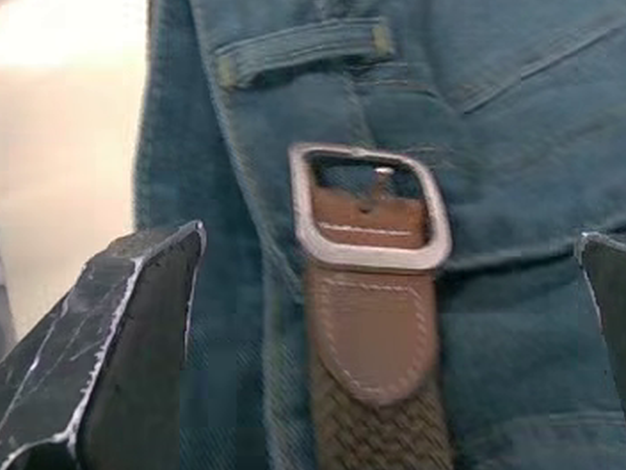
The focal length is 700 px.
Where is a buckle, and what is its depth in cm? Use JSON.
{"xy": [369, 259], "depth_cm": 16.5}
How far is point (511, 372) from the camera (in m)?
0.172
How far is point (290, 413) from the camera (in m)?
0.147
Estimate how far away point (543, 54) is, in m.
0.246
